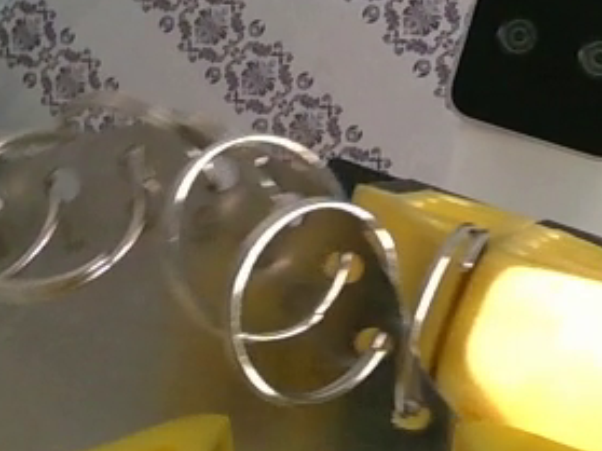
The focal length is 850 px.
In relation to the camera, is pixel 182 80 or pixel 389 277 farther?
pixel 182 80

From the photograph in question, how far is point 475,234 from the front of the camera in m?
0.108

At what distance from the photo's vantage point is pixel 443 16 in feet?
2.143

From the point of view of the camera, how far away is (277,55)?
27.59 inches

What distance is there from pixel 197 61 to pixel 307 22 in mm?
104

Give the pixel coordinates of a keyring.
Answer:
(309,298)

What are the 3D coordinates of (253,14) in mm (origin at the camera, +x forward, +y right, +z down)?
(699, -39, -177)

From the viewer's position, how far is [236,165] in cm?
10.6

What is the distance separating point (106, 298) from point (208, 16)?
0.632 meters

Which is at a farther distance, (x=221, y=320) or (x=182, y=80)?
(x=182, y=80)

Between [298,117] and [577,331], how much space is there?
611mm

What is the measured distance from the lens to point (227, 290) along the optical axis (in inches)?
3.99

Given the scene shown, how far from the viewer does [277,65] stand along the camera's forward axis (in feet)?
2.307

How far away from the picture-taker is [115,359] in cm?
10.9

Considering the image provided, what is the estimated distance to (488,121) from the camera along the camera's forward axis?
0.609 ft

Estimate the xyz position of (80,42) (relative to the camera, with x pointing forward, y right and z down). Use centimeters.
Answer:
(75.1, -19.5, -16.3)

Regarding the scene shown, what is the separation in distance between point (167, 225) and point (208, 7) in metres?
0.634

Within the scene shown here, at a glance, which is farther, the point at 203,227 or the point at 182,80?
the point at 182,80
